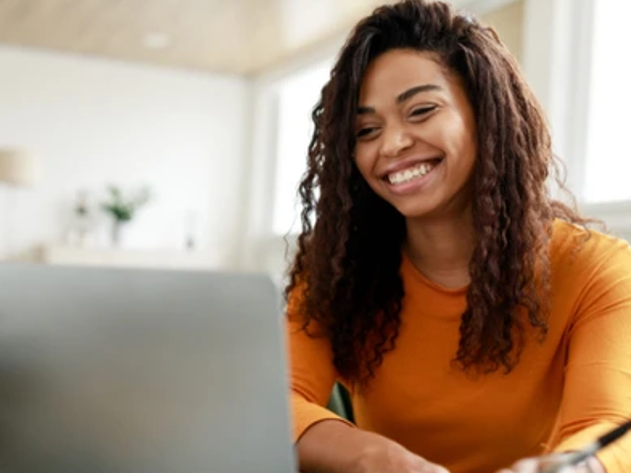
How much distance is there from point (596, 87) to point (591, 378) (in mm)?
2854

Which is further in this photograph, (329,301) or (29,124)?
(29,124)

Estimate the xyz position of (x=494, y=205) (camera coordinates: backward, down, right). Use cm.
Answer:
(-132, -5, 27)

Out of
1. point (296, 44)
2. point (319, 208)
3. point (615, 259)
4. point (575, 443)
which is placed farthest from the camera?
point (296, 44)

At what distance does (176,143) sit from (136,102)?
18.6 inches

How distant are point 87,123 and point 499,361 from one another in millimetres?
5802

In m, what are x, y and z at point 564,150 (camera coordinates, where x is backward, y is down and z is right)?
(-3.84, -0.38, 1.09)

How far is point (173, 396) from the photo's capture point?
651 millimetres

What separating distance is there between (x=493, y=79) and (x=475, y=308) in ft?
1.17

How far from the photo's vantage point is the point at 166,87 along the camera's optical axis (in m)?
6.92

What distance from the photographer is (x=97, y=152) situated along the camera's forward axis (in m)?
6.62

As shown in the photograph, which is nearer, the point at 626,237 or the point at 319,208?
the point at 319,208

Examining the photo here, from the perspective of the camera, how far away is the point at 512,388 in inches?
51.6

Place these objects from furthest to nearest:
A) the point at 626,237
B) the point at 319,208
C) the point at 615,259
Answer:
the point at 626,237 > the point at 319,208 > the point at 615,259

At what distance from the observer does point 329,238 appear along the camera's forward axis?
1451mm

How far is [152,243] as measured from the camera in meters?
6.88

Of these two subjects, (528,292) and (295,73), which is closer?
(528,292)

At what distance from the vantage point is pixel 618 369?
44.9 inches

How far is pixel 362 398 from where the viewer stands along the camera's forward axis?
1435mm

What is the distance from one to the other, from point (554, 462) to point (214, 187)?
6.37m

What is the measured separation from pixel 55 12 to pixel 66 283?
5186 mm

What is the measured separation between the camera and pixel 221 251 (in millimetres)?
7110

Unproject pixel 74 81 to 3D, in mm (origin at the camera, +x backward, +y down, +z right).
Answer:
(-6580, -1230, -1900)
